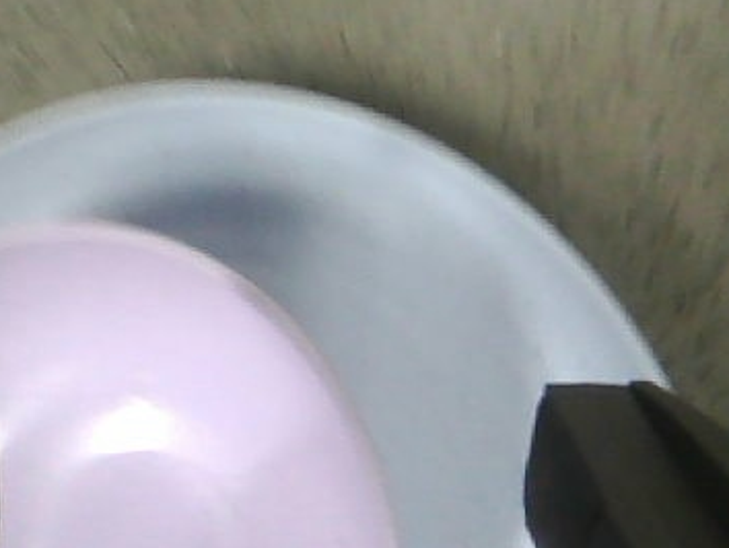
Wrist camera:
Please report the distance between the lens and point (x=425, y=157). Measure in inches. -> 9.4
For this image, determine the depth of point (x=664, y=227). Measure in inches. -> 10.1
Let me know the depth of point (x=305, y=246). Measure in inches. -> 9.9
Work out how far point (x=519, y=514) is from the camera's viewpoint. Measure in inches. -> 9.3
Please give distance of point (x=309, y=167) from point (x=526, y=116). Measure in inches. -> 2.3
